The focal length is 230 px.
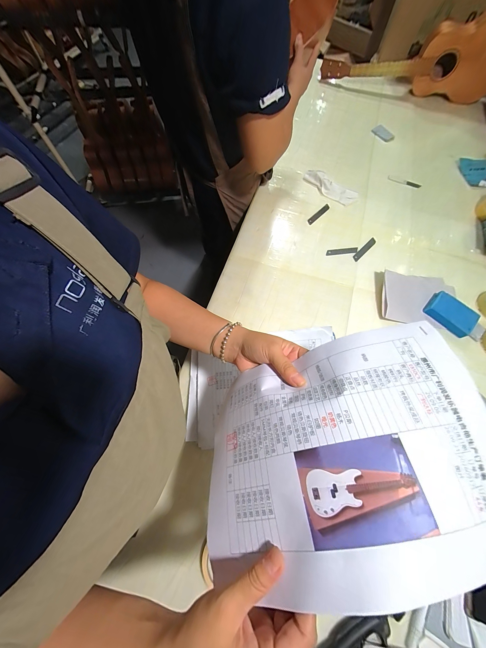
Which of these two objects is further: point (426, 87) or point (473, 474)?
point (426, 87)

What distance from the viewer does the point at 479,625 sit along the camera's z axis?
13.76 inches

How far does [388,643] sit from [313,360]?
450 mm

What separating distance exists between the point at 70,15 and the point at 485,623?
203.6cm

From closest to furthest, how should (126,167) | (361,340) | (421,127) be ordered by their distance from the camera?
(361,340) < (421,127) < (126,167)

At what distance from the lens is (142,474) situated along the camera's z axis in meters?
0.202

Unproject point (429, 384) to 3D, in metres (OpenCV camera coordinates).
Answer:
(0.179, 0.058, 0.225)

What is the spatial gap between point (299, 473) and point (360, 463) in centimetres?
5.2

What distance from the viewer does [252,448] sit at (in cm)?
24.9

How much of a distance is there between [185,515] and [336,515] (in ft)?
1.076

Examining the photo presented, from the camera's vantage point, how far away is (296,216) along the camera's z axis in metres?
0.672

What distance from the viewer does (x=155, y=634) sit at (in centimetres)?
18.5

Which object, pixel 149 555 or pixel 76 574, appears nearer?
pixel 76 574

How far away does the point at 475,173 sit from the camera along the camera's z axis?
2.371 feet

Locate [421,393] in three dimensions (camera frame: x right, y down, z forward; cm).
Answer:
(16.8, 6.6, 22.1)

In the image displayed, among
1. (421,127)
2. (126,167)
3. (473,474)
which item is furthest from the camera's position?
(126,167)

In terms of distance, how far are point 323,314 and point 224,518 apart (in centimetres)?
43.9

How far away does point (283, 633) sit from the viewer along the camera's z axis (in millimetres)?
168

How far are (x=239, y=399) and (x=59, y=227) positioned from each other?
0.806 ft

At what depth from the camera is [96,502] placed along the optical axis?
0.523 feet

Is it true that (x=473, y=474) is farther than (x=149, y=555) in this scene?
No

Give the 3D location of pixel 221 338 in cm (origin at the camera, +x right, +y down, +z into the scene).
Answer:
(-3.0, 2.0, 33.0)

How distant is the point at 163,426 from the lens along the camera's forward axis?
0.235 metres
